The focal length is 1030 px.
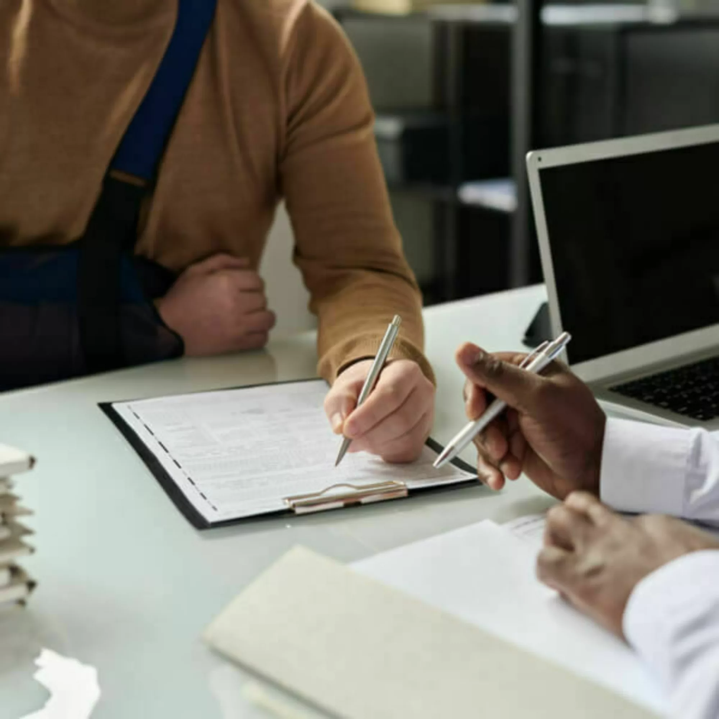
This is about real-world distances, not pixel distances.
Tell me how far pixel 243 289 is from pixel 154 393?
22 centimetres

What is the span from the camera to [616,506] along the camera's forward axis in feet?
2.47

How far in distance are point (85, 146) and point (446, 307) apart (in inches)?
20.4

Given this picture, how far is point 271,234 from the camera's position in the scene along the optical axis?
7.55 ft

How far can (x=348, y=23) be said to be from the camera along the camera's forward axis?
3170mm

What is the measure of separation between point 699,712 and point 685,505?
245mm

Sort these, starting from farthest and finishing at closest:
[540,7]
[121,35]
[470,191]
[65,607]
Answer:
[470,191], [540,7], [121,35], [65,607]

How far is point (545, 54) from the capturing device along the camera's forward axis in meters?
2.90

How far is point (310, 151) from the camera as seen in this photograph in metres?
1.24

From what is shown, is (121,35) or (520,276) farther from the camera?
(520,276)

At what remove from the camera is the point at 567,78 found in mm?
2889

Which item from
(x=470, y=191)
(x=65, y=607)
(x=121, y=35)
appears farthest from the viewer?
(x=470, y=191)

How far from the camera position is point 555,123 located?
9.71 ft

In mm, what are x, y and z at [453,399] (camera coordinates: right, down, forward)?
(95, 41, 1039)

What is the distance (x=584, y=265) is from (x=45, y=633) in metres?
0.61

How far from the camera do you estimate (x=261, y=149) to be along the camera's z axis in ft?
4.11

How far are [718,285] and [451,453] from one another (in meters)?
0.53

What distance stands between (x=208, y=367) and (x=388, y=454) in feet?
1.19

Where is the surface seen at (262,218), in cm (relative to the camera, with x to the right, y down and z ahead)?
(-12, -18, 133)

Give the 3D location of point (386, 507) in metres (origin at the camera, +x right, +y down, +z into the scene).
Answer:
(0.02, 0.11, 0.79)

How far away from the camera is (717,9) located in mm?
2635

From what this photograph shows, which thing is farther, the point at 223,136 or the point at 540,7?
the point at 540,7

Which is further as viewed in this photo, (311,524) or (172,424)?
(172,424)
